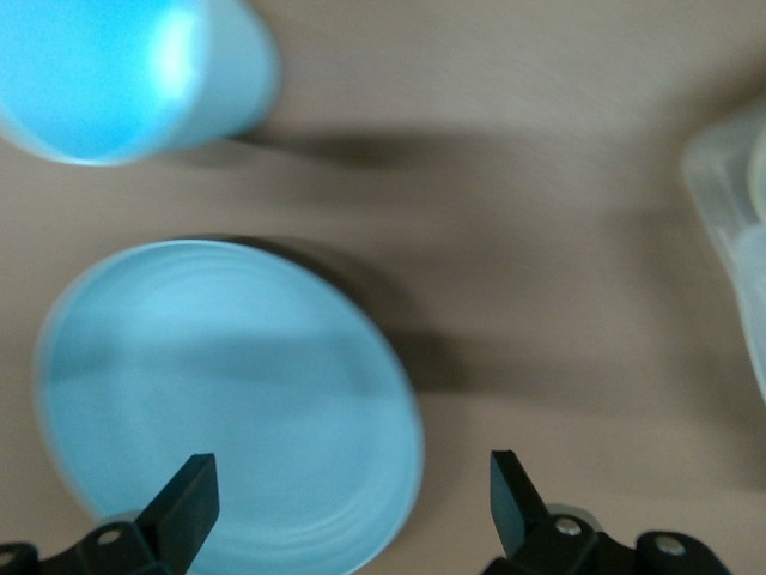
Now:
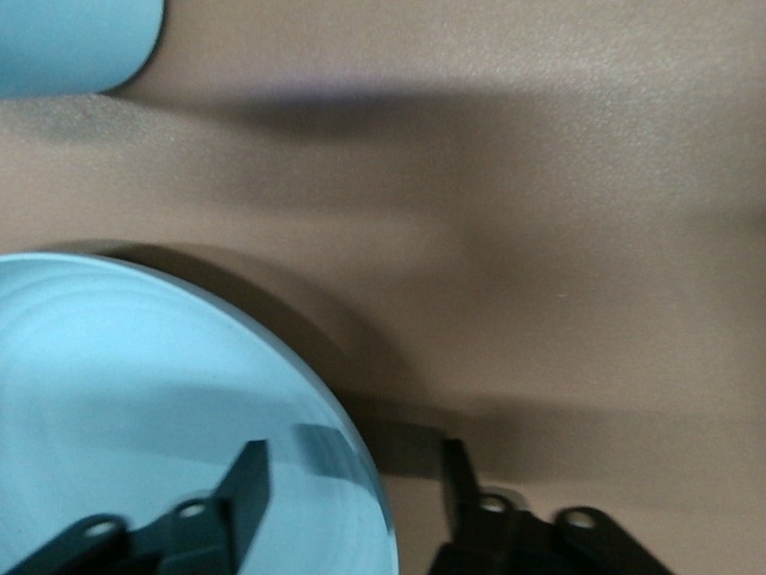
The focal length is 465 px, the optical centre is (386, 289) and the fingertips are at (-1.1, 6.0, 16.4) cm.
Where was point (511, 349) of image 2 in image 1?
[494, 303]
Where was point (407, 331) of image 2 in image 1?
[424, 291]
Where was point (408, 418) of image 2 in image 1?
[428, 350]
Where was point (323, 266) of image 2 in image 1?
[369, 249]
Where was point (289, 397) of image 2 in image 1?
[345, 336]
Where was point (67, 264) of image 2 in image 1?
[202, 248]
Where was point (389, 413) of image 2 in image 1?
[417, 347]
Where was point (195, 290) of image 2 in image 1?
[287, 262]
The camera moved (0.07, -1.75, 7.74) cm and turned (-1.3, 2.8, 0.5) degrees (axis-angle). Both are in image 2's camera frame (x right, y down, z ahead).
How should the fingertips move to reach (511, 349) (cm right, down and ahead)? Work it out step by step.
In image 1: (494, 303)
Lens distortion: small
Corrected for the turn = (494, 303) rotated by (1.3, -2.8, -0.5) degrees = (470, 292)
Shift in y = 292 - 349 = -57 px
Pixels from centre = 292 - 289 = 3 px
Depth = (focal length * move down - pixels from centre * move ahead) / shift = (465 * (-1.75) - 3 * 7.74) / (-57) = (-813.75 - 23.22) / (-57) = -836.97 / (-57) = 14.7 cm
Right of the camera = (x - centre x) * depth / focal length = (511 - 386) * 14.7 / 465 = 4.0 cm
Down from the camera = (y - centre y) * depth / focal length = (349 - 289) * 14.7 / 465 = 1.9 cm
Offset = (right, down, depth) - fingertips = (4.0, 1.9, 14.7) - (-1.1, 6.0, 16.4) = (5.1, -4.1, -1.7) cm
Between the fingers? no
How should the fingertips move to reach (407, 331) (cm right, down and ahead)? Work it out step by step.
In image 1: (424, 291)
Lens distortion: small
Corrected for the turn = (424, 291) rotated by (1.3, -2.8, -0.5) degrees = (401, 280)
Shift in y = 280 - 331 = -51 px
Pixels from centre = 280 - 289 = -9 px
Depth = (focal length * move down - pixels from centre * move ahead) / shift = (465 * (-1.75) - (-9) * 7.74) / (-51) = (-813.75 - (-69.66)) / (-51) = -744.09 / (-51) = 14.6 cm
Right of the camera = (x - centre x) * depth / focal length = (407 - 386) * 14.6 / 465 = 0.7 cm
Down from the camera = (y - centre y) * depth / focal length = (331 - 289) * 14.6 / 465 = 1.3 cm
Offset = (right, down, depth) - fingertips = (0.7, 1.3, 14.6) - (-1.1, 6.0, 16.4) = (1.8, -4.7, -1.8) cm
Between the fingers? no
